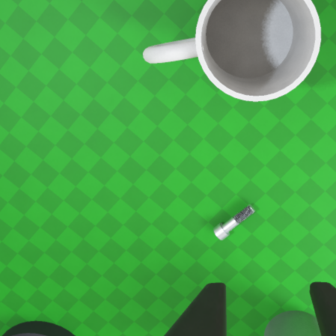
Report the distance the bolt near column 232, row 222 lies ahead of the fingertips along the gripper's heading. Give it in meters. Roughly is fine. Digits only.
0.23

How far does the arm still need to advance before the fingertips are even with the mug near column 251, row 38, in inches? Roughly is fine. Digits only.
10

